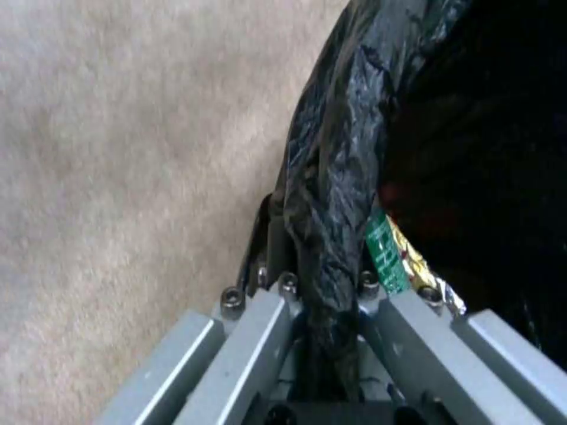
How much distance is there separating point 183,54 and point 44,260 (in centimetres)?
23.3

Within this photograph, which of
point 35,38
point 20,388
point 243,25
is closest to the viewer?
point 20,388

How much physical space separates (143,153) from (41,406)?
0.694 ft

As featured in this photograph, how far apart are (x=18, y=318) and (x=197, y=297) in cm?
16.7

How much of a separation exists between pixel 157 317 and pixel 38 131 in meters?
0.19

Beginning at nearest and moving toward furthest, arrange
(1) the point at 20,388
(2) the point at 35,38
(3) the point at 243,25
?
(1) the point at 20,388 < (2) the point at 35,38 < (3) the point at 243,25

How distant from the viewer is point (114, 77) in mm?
332

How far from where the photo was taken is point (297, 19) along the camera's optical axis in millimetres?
434

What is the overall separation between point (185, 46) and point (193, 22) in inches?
1.16

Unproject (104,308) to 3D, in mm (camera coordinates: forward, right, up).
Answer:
(301, -187, -75)

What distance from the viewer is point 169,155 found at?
344 mm

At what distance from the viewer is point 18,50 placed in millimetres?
301

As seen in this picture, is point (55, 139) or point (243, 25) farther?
point (243, 25)

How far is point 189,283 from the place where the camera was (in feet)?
1.09

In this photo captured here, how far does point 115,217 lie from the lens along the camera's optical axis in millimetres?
316

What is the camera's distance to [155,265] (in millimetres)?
324

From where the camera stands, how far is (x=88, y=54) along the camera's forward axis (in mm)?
325

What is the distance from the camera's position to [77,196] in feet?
1.00

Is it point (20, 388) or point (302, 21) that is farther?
point (302, 21)

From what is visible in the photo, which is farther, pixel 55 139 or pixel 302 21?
pixel 302 21

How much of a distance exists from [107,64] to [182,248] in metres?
0.18

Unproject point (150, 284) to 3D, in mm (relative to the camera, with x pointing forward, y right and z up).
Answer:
(319, -147, -59)

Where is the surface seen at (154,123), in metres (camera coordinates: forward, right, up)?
(0.342, -0.153, 0.080)
